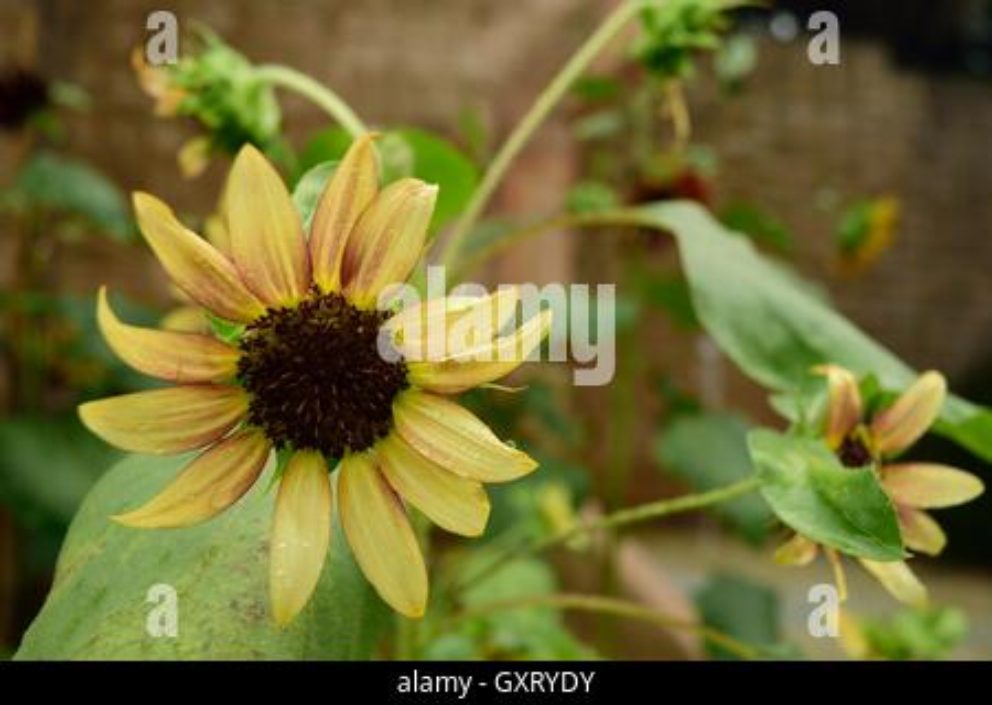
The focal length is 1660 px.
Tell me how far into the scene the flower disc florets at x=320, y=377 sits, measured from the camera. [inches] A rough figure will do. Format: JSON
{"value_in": 16}
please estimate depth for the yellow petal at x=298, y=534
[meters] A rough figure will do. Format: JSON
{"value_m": 0.37}
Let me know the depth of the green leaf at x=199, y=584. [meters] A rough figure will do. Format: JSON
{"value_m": 0.38}
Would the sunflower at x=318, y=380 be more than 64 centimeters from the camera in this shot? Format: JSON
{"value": false}
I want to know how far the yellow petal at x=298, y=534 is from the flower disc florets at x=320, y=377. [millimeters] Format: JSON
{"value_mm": 44}
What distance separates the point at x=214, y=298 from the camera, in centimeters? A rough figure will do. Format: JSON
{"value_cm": 37}
